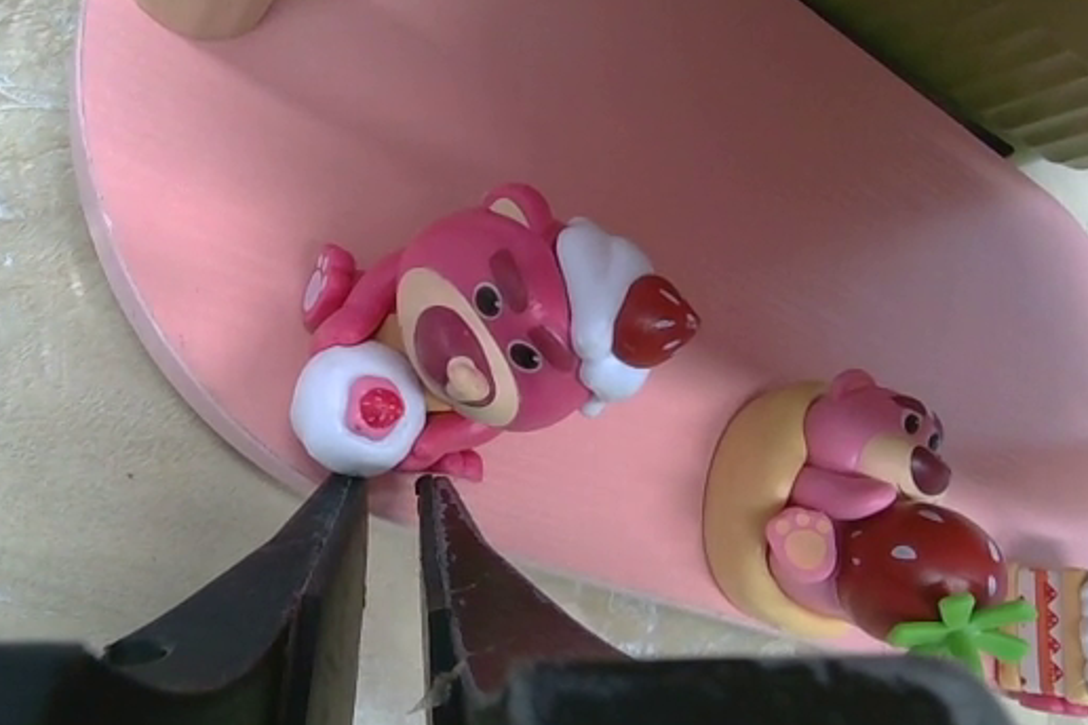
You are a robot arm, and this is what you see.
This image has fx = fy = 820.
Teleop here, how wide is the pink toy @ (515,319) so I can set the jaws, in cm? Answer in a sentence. Side to side, the width of the pink toy @ (515,319) is about 3.5 cm.
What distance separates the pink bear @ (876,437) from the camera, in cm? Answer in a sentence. Looking through the camera, the pink bear @ (876,437) is about 17.9 cm away.
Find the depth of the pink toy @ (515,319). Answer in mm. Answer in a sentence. The depth of the pink toy @ (515,319) is 117 mm.
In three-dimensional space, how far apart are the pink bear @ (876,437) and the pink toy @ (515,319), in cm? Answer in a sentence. Going straight from the pink bear @ (876,437) to the pink toy @ (515,319) covers 10.8 cm.
